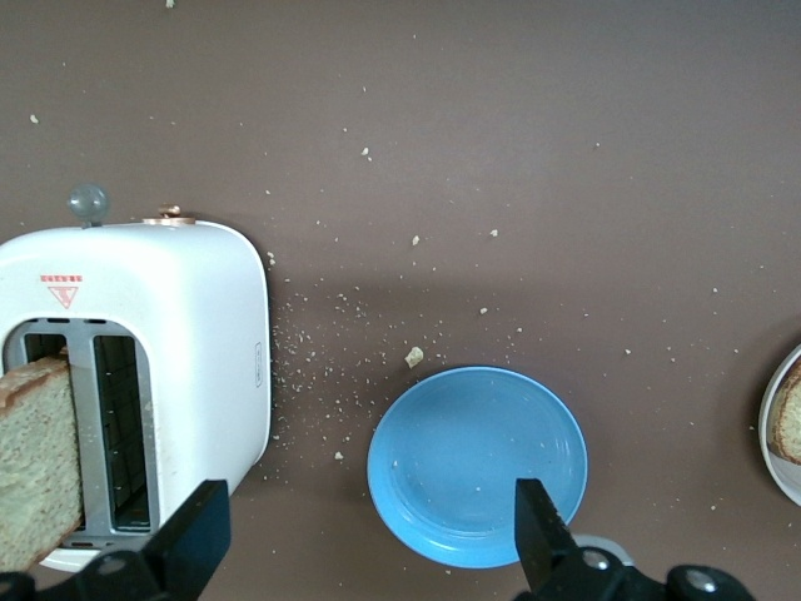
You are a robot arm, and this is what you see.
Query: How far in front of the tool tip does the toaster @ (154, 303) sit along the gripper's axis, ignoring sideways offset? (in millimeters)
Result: It's 117 millimeters.
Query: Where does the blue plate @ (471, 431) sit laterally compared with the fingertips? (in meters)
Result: Roughly 0.071 meters to the right.
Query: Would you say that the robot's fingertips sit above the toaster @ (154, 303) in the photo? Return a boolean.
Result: False.
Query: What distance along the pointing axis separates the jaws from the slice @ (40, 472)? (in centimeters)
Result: 10.3 centimeters or so.
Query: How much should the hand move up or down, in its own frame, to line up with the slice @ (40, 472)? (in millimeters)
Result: The up/down move of the end effector in its own frame that lines it up with the slice @ (40, 472) is 41 millimeters down.
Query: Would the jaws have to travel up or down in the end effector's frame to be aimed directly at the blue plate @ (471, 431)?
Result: Move down.
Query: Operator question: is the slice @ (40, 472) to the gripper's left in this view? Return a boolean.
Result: True
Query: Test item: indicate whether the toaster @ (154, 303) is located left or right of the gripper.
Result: Left!
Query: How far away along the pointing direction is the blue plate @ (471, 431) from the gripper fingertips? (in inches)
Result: About 10.9 inches.
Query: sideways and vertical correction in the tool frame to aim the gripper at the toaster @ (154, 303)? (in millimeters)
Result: Move 133 millimeters to the left and 53 millimeters up.
